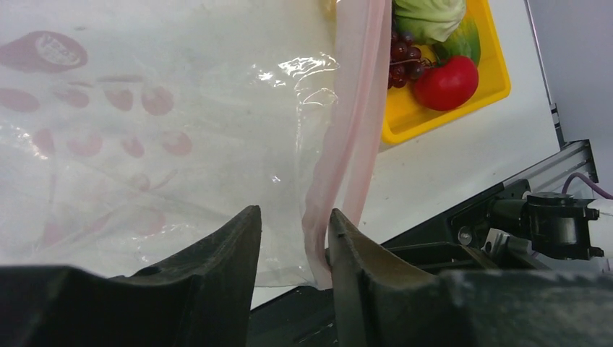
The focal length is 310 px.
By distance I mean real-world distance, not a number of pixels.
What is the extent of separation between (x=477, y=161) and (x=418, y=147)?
12.8 cm

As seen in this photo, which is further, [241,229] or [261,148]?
[261,148]

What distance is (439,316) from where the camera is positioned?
0.034 meters

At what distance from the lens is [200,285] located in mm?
64

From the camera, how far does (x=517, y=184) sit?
21.45 inches

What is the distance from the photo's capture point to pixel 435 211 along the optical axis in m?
0.480

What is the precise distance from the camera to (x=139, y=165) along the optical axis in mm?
327

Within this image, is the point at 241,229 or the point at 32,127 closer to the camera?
the point at 241,229

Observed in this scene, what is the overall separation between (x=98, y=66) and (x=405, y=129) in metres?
0.351

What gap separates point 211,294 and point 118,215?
300mm

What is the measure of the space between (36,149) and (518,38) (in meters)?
0.738

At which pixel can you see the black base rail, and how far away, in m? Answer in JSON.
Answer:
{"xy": [457, 214], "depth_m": 0.489}

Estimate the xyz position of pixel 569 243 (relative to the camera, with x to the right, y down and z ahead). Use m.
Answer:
(0.329, 0.082, 0.384)

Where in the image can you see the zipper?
(354, 130)

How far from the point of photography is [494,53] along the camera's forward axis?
1.494ft

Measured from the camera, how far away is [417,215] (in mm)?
467

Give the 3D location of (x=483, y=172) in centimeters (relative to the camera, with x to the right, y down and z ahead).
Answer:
(30.2, -0.9, 52.4)

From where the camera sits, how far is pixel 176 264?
7.8cm

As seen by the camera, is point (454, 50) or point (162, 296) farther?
point (454, 50)
